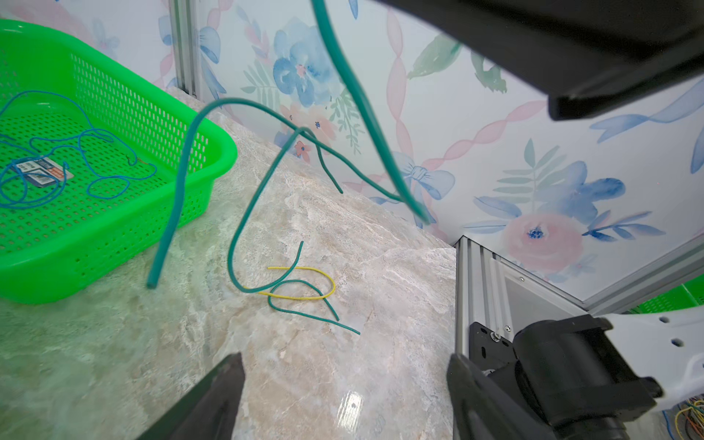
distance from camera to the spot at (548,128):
38.3 cm.
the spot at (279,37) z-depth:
46.7 cm.
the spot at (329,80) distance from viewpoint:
47.2 cm.
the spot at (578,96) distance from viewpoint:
6.6 cm.
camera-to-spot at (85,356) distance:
20.8 cm.
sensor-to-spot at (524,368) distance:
24.4 cm.
